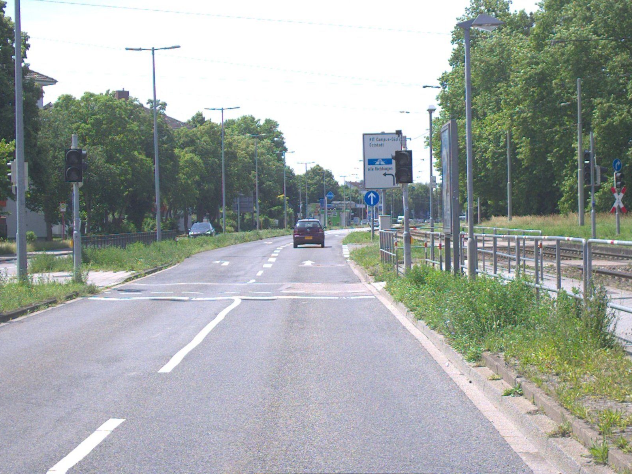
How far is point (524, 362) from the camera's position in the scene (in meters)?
11.6

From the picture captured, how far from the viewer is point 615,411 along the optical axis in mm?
8098

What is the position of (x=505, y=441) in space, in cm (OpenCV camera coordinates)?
(127, 137, 908)

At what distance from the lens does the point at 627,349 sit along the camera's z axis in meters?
11.6

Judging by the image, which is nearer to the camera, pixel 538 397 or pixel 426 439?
pixel 426 439

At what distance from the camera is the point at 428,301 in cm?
1978

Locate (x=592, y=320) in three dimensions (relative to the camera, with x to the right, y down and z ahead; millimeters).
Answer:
(2276, 682, 11125)

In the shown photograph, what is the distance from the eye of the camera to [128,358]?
14.6 meters

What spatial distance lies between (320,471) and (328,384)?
4.09 metres

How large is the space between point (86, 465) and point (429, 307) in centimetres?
1170

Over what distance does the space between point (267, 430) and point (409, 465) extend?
161 centimetres

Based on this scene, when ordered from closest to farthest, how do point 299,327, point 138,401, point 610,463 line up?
point 610,463
point 138,401
point 299,327

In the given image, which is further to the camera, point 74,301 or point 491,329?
point 74,301

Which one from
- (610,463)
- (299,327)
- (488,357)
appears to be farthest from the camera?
(299,327)

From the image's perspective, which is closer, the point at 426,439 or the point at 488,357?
the point at 426,439

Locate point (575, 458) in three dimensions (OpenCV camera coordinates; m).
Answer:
(1.50, 1.27, 7.80)

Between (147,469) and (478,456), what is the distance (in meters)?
2.07

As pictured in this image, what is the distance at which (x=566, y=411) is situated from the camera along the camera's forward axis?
8865mm

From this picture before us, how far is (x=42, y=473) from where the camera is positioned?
313 inches

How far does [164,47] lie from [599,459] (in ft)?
167

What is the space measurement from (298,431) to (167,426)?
1091 millimetres

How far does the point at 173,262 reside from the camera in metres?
41.7

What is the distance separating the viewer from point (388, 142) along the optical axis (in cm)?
5076
